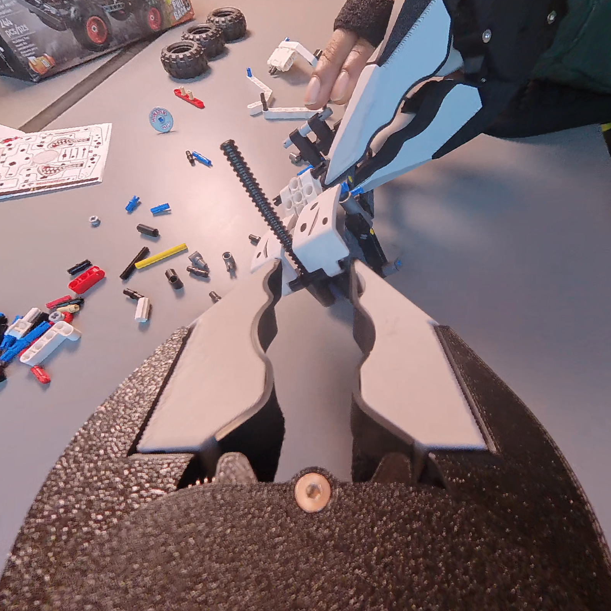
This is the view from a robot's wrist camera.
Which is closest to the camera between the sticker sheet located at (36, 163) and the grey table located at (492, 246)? The grey table.
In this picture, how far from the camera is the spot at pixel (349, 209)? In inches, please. 6.2 inches.
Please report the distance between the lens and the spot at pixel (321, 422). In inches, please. 6.9 inches.
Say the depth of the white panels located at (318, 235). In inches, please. 5.4 inches.
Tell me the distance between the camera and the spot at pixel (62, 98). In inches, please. 15.7 inches.
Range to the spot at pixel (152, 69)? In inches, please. 16.6 inches.
